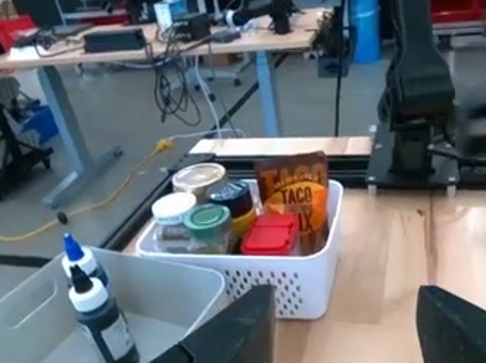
<question>Which way along the image's horizontal axis does the blue-capped bottle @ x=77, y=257 need to go to meet the red box @ x=270, y=240? Reply with left or right. Answer in JSON.</question>
<answer>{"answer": "right"}</answer>
<question>If the camera-carrying gripper advances 60 cm, do the fingertips travel past the point even with the blue-capped bottle? Answer in JSON.</question>
<answer>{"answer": true}</answer>
<question>If the gripper moves 80 cm forward, will its fingertips undershoot the red box @ x=270, y=240? Answer in JSON.</question>
<answer>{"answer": false}</answer>
